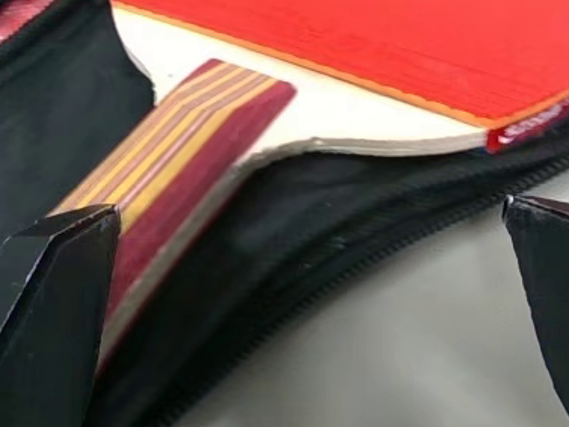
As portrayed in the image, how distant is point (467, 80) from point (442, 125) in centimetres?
1.2

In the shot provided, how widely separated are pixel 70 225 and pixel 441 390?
0.07m

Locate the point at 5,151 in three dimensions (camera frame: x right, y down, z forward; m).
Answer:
(-0.077, -0.017, 0.159)

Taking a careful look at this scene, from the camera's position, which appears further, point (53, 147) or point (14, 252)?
point (53, 147)

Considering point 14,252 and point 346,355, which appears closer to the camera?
point 14,252

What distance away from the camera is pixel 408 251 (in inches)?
4.86

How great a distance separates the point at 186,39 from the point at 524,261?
9.4 cm

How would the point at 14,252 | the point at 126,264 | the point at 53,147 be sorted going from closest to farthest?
the point at 14,252 → the point at 126,264 → the point at 53,147

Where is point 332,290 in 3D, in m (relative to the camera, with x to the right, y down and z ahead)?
(0.010, 0.015, 0.122)

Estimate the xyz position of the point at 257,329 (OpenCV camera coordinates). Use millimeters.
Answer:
(-5, 22, 118)

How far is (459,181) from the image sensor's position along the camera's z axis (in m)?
0.12

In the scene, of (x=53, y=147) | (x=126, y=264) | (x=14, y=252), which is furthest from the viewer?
(x=53, y=147)

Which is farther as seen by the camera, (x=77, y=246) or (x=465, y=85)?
(x=465, y=85)

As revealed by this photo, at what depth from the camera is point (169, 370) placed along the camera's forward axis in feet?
0.37

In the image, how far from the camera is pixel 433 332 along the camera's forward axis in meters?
0.12

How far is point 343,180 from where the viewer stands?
0.415 ft

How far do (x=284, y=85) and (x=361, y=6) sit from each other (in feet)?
0.10

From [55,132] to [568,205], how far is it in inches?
4.99

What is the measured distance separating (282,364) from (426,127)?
0.177ft

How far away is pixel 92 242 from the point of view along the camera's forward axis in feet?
0.28

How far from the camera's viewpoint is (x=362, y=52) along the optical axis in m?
0.13

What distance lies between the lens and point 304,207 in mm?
125

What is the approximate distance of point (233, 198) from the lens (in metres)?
0.13
